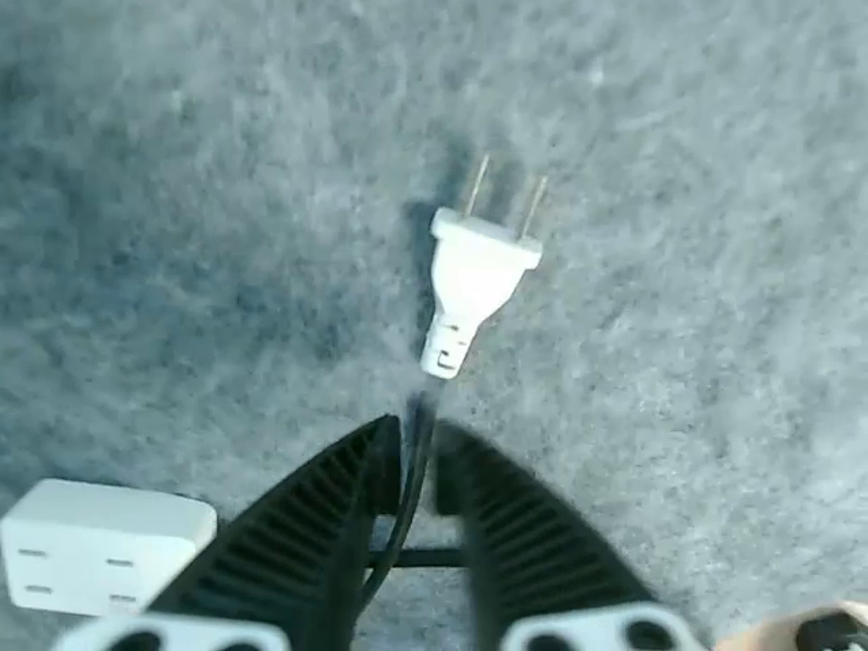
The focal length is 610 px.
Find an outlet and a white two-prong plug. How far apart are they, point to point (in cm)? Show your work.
Outlet: at (88, 548), depth ≈ 15.4 cm
White two-prong plug: at (480, 263), depth ≈ 13.1 cm
Gap across the image ≈ 11.9 cm
Depth gap = 15.4 - 13.1 = 2.3 cm
Straight-line distance = √(gap across the image² + depth gap²) = √(11.9² + 2.3²) = 12.1 cm
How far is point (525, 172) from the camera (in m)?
0.13
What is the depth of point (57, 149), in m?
0.14
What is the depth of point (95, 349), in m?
0.15
